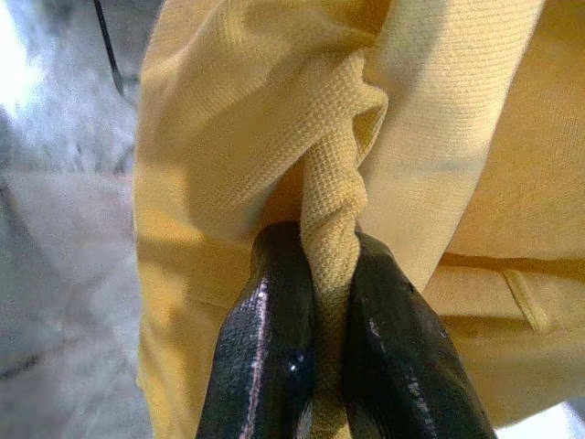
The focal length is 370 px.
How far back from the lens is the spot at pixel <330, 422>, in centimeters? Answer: 7 cm.
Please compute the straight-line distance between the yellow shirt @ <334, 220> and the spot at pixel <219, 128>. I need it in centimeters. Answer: 4 cm.
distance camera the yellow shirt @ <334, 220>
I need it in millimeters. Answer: 66 mm.
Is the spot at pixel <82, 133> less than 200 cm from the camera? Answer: Yes.
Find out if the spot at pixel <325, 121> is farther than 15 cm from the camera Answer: No.
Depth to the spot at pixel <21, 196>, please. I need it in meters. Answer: 0.88 m.
